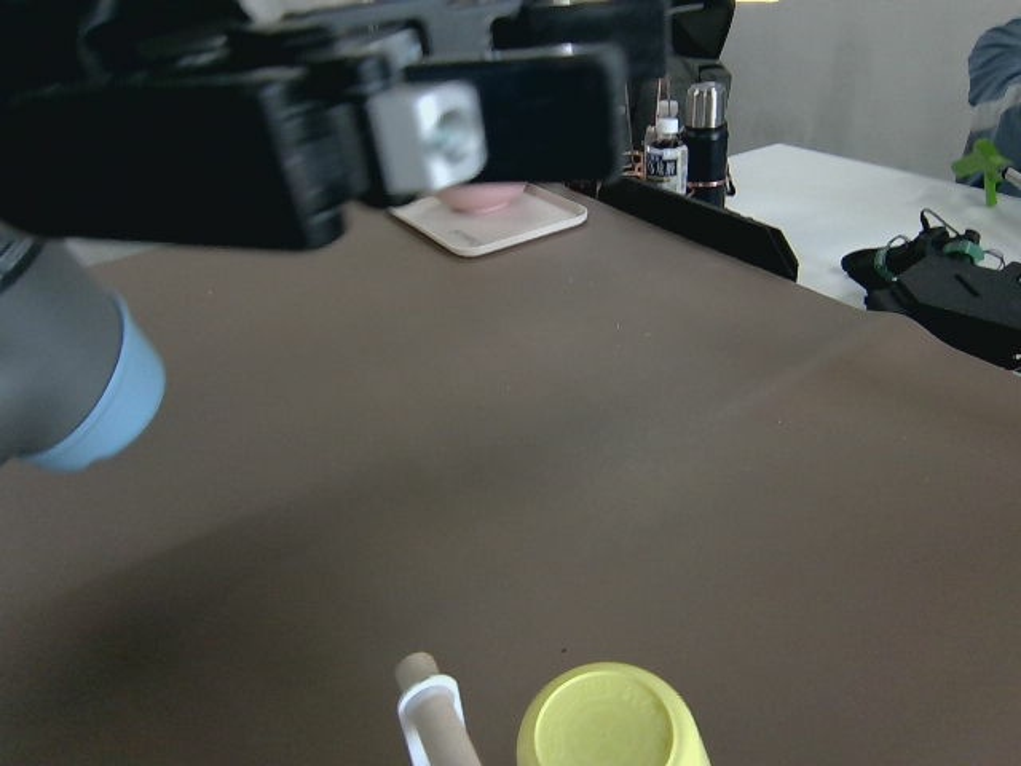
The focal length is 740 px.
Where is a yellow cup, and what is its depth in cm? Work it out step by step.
Position in the image: (603, 714)
Edge pixels: (525, 714), (689, 714)
Size in pixels = 689 - 525 = 164 px
True size ≈ 5.2 cm
Depth = focal length · true size / size in pixels = 740 · 5.2 / 164 = 23.5 cm
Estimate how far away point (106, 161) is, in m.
0.14
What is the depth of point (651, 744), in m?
0.22
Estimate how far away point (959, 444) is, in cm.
57.1
